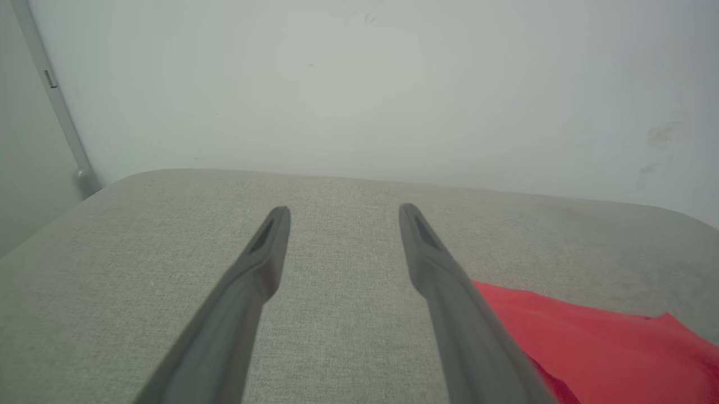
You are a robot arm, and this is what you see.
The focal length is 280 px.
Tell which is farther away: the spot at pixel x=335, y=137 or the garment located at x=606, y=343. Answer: The spot at pixel x=335, y=137, I'd say.
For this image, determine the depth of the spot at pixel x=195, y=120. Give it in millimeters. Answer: Depth: 621 millimetres.
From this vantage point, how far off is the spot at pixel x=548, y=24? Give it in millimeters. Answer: 516 millimetres, roughly.
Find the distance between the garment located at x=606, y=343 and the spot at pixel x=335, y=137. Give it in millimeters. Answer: roughly 553 millimetres
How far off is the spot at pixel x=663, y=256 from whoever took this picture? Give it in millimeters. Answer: 357 millimetres from the camera.
